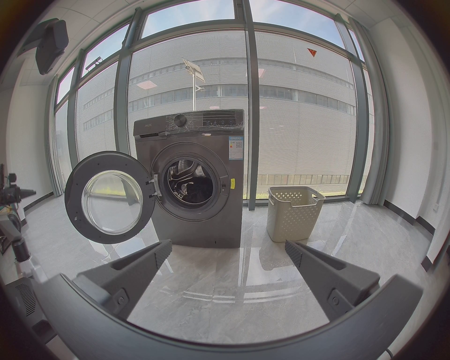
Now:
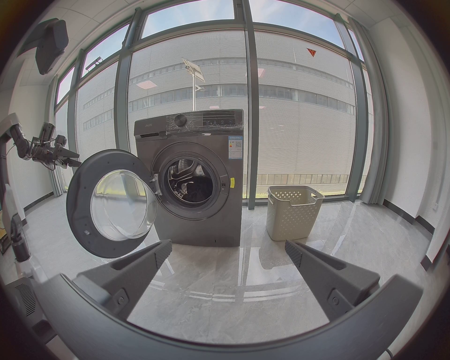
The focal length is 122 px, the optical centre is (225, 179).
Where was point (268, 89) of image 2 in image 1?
[268, 89]
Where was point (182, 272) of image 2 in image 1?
[182, 274]
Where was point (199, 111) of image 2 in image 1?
[199, 112]
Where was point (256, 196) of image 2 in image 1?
[257, 197]
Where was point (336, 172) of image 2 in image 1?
[336, 173]
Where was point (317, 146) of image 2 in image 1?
[318, 146]
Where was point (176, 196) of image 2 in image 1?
[176, 197]
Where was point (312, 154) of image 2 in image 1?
[312, 154]
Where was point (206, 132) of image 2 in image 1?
[206, 132]
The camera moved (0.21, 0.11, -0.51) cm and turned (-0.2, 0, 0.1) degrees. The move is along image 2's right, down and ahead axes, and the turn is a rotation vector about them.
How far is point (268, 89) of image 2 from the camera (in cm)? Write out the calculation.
In image 1: (268, 89)
Lens distortion: too large to triangulate
Depth ≈ 95.2 cm
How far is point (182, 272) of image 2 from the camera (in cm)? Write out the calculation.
In image 1: (182, 274)
Lens distortion: too large to triangulate
Depth ≈ 57.0 cm
